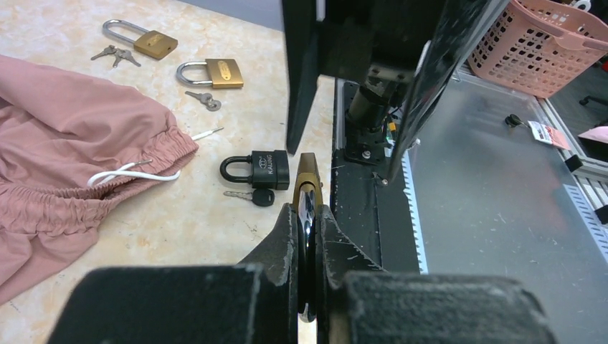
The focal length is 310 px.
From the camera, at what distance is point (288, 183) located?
0.401 metres

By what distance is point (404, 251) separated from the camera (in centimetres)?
40.8

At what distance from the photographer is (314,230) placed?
4.42 inches

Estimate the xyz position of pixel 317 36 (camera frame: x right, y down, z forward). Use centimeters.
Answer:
(0.6, -9.1, 20.7)

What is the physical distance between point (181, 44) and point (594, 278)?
777mm

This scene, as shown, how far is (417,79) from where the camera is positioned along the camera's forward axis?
7.17 inches

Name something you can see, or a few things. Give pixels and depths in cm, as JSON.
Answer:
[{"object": "black padlock", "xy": [256, 169], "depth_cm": 39.9}, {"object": "black-headed key", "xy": [251, 196], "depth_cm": 40.1}]

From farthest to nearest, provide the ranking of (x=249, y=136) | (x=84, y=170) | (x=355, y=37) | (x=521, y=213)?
(x=521, y=213) → (x=249, y=136) → (x=84, y=170) → (x=355, y=37)

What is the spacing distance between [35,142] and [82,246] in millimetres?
141

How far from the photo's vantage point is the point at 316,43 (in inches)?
8.18

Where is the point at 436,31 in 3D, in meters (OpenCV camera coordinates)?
(0.069, -0.077, 0.168)

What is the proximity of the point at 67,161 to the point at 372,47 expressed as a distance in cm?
34.4

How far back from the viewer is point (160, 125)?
1.218 feet

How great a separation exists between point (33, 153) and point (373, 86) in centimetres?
42.6

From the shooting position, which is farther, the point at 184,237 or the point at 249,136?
the point at 249,136

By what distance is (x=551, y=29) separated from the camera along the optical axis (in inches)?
25.65

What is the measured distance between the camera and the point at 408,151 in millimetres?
535

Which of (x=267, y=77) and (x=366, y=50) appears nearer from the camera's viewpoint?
(x=366, y=50)
